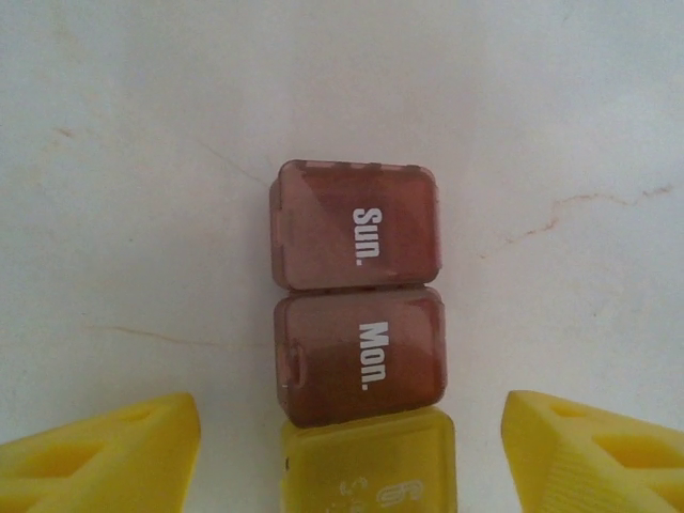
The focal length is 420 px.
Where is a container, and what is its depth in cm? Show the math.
Location: (358, 322)
Edge pixels: (276, 363), (444, 351)
Size in the image = √((444 - 276)² + (363 - 351)²) = 168 px
Real size ≈ 4.0 cm
Distance = focal length × real size / size in the image = 420 × 4.0 / 168 = 10.0 cm
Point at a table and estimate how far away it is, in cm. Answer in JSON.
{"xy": [129, 160], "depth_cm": 9.8}
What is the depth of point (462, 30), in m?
0.136
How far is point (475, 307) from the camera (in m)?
0.132
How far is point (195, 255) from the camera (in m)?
0.103
